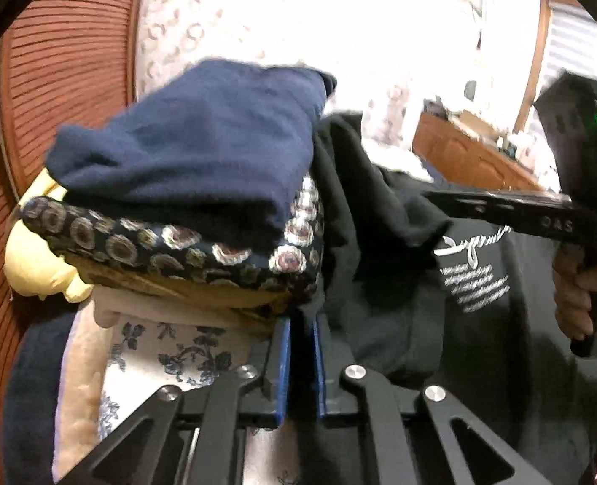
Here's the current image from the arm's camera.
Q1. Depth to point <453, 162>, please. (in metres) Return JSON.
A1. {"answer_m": 1.65}

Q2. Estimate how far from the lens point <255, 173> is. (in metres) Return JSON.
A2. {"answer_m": 0.09}

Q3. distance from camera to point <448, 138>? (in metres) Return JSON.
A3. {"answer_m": 1.68}

